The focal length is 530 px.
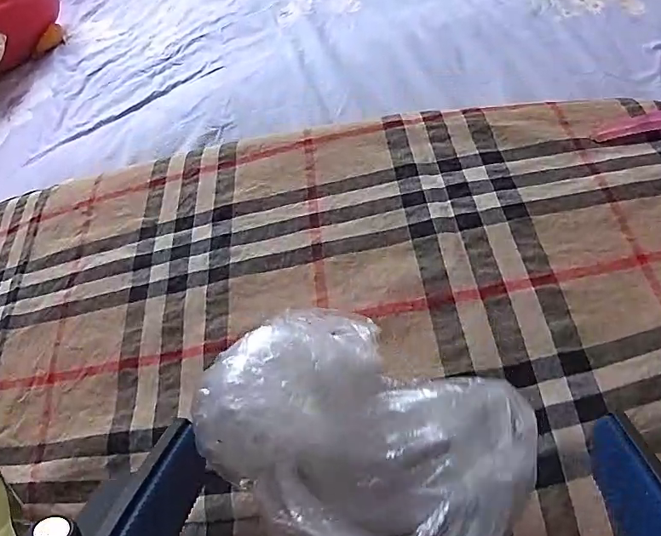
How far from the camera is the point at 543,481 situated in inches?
4.48

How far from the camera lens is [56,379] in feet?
0.543

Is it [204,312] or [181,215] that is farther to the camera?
[181,215]

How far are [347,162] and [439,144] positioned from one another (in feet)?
0.117

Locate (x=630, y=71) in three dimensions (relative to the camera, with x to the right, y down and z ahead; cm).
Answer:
(37.4, -25.6, 55.5)

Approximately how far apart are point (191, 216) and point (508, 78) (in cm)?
51.3

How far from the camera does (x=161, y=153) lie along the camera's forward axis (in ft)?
2.027

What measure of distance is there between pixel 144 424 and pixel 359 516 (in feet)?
0.258

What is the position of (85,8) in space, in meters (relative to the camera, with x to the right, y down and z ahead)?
(-0.583, -0.590, 1.011)

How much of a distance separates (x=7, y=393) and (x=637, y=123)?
0.880ft

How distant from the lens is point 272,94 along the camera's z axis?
25.20 inches

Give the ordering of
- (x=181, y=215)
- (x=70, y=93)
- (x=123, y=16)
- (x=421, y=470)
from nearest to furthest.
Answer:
(x=421, y=470)
(x=181, y=215)
(x=70, y=93)
(x=123, y=16)

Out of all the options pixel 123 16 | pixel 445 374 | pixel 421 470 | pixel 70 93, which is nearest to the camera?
pixel 421 470

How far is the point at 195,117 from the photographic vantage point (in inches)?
25.45

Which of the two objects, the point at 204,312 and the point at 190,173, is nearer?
the point at 204,312

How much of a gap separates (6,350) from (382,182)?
162 millimetres

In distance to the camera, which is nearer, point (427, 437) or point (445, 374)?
point (427, 437)

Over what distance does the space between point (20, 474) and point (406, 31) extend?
701 millimetres

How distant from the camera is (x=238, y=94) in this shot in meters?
0.658

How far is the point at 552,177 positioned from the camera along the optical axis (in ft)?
0.566

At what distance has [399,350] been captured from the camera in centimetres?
14.5

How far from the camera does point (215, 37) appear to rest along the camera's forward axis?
775 mm

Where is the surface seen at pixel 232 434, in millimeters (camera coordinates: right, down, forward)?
(-21, 34, 105)
